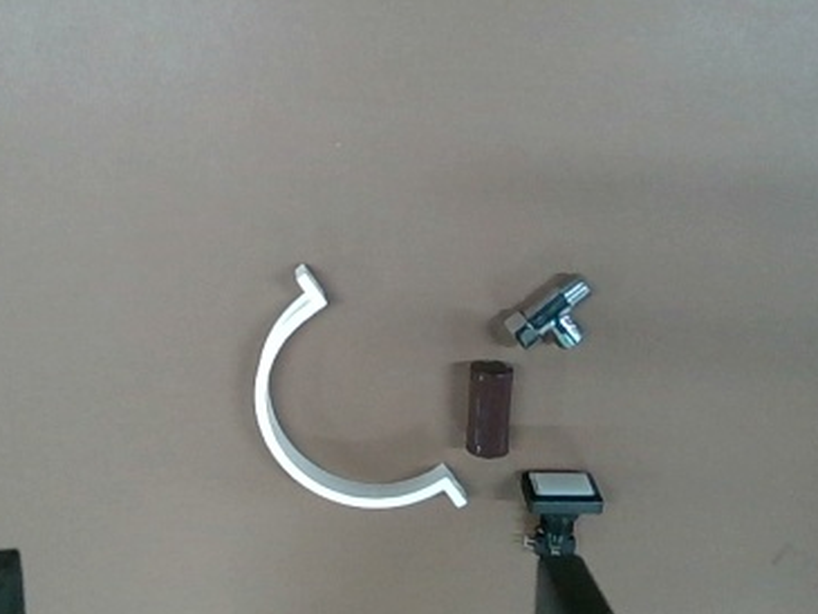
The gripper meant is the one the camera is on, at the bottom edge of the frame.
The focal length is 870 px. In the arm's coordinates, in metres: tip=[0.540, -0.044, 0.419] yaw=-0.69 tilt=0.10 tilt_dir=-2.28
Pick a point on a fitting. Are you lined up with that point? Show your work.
Fitting: at (547, 317)
Going straight down, the gripper lands at: (320, 247)
Error right in the picture: about 0.150 m
Error up in the picture: about -0.047 m
Picture right, in the arm's axes = (cos(yaw), sin(yaw)) = (cos(-0.69), sin(-0.69)) = (0.771, -0.637)
Picture up, in the arm's axes = (-sin(yaw), cos(yaw)) = (0.637, 0.771)
Move = error right * picture right + error up * picture up = 0.150 * (0.771, -0.637) + (-0.047) * (0.637, 0.771) = (0.086, -0.132) m
Target = tip + move = (0.540, -0.044) + (0.086, -0.132) = (0.626, -0.176) m
Distance to move = sqrt(0.086^2 + (-0.132)^2) = 0.158 m
Lined up (within 0.02 m)? 0.158 >= 0.02, so no
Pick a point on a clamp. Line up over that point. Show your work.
Clamp: at (270, 406)
Going straight down, the gripper lands at: (320, 247)
Error right in the picture: about -0.037 m
Error up in the picture: about -0.111 m
Picture right, in the arm's axes = (cos(yaw), sin(yaw)) = (cos(-0.69), sin(-0.69)) = (0.771, -0.637)
Picture up, in the arm's axes = (-sin(yaw), cos(yaw)) = (0.637, 0.771)
Move = error right * picture right + error up * picture up = -0.037 * (0.771, -0.637) + (-0.111) * (0.637, 0.771) = (-0.099, -0.062) m
Target = tip + move = (0.540, -0.044) + (-0.099, -0.062) = (0.441, -0.106) m
Distance to move = sqrt((-0.099)^2 + (-0.062)^2) = 0.117 m
Lined up to begin with (within 0.02 m)? 0.117 >= 0.02, so no
